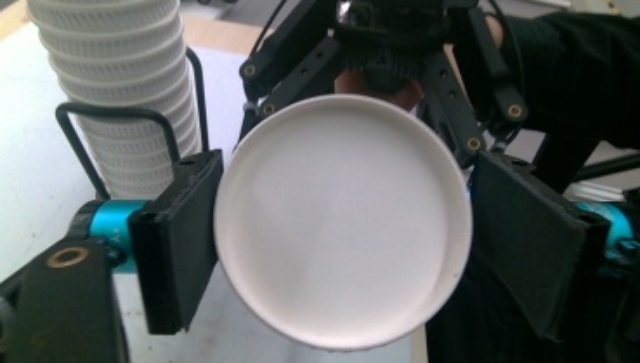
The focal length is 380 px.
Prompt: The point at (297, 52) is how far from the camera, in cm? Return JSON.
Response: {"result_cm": 17.3}

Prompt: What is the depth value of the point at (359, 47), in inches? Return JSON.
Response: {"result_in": 6.5}

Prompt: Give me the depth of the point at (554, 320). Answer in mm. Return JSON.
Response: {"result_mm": 76}

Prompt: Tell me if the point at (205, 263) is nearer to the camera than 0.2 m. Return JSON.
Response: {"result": true}

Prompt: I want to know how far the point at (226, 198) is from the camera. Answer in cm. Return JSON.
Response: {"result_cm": 8.8}

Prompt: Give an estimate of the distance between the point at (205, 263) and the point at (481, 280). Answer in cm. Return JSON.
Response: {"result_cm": 35.8}

